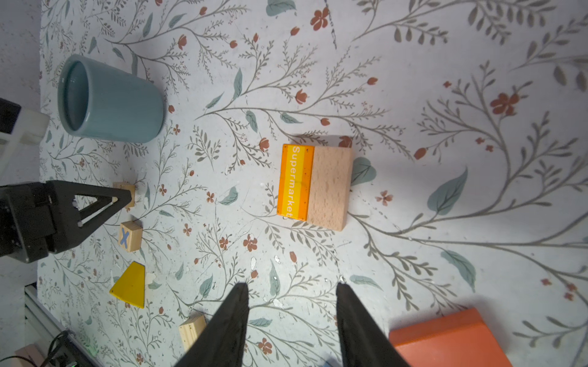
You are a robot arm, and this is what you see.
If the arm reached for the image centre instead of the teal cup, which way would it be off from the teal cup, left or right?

right

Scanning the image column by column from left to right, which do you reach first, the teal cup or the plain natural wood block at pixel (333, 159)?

the teal cup

